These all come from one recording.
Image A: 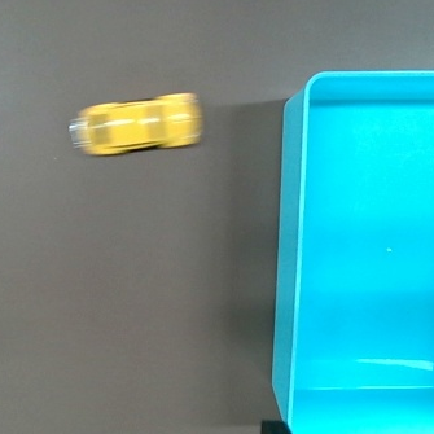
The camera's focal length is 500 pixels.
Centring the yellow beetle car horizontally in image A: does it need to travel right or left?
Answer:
Right.
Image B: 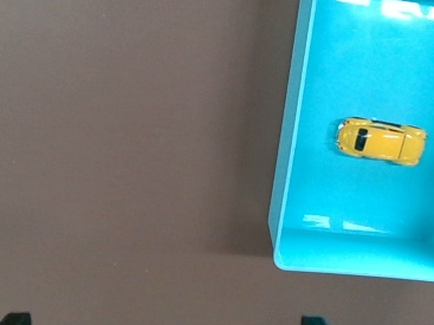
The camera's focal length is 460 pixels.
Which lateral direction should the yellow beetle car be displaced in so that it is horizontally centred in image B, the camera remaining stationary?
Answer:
Left.
